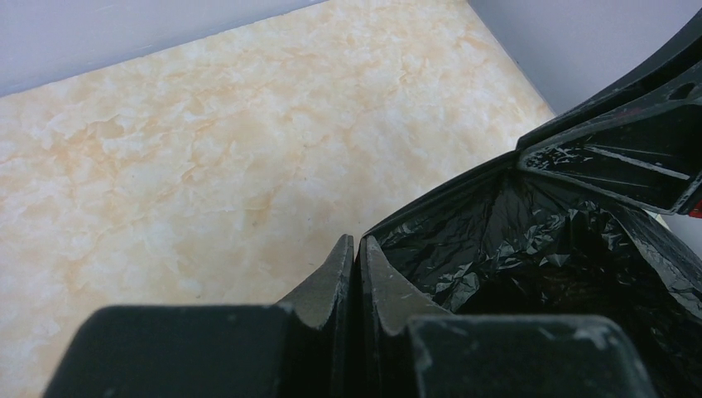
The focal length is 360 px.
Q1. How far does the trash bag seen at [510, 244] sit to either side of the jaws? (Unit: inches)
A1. 3.6 in right

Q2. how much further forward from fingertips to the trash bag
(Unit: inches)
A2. 1.4 in

